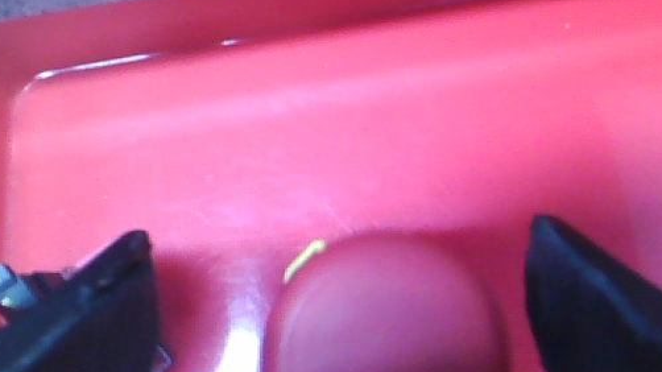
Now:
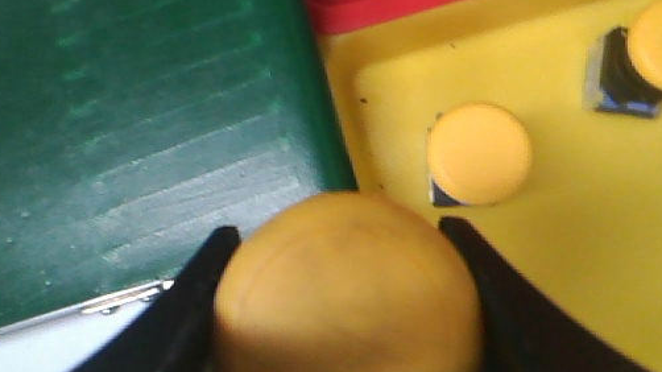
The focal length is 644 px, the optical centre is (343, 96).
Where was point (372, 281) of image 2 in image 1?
moved
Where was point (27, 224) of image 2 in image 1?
out of view
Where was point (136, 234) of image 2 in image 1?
out of view
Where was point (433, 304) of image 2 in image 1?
moved
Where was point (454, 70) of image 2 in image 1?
out of view
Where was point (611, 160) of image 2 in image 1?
out of view
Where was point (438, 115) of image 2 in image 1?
out of view
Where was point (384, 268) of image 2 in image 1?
moved
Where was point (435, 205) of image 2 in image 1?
out of view
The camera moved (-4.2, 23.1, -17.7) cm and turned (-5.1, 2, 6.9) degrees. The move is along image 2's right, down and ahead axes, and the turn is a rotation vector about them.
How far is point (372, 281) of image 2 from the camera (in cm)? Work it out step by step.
In image 1: it moved, so can't triangulate
Estimated depth ≈ 8.4 cm
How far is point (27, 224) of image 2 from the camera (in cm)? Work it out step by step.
In image 1: out of view, so can't triangulate
Estimated depth ≈ 25.5 cm
